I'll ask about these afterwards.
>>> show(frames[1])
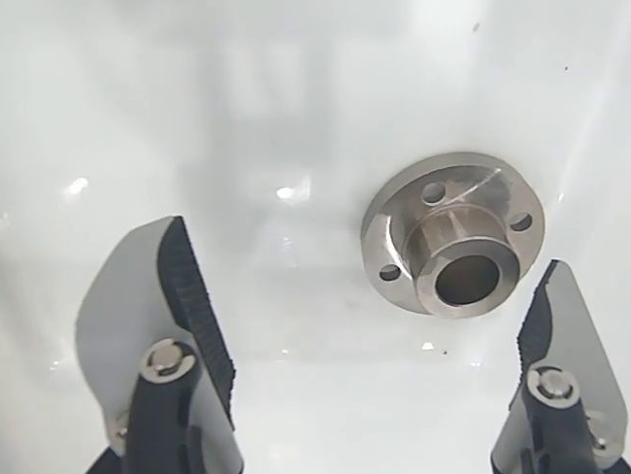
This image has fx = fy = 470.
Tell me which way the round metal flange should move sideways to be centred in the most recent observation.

left

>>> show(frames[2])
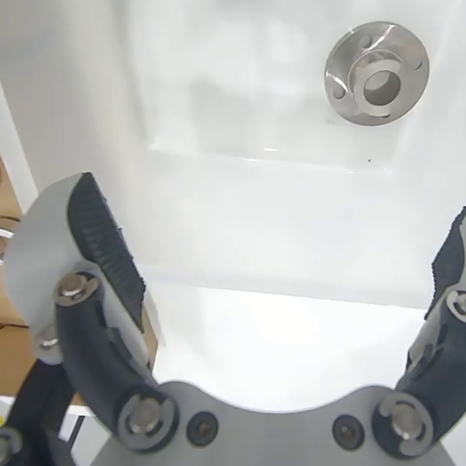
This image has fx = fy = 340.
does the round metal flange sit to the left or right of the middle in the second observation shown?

right

